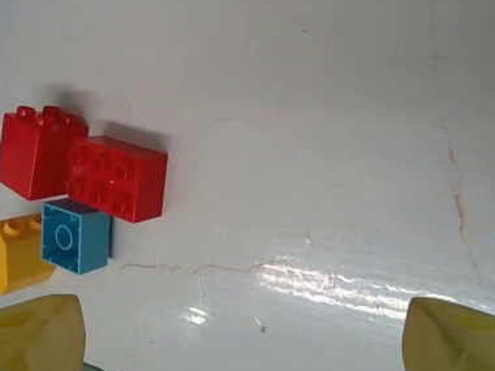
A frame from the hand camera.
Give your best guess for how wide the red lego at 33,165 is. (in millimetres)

38 mm

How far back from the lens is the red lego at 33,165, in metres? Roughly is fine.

0.26 m

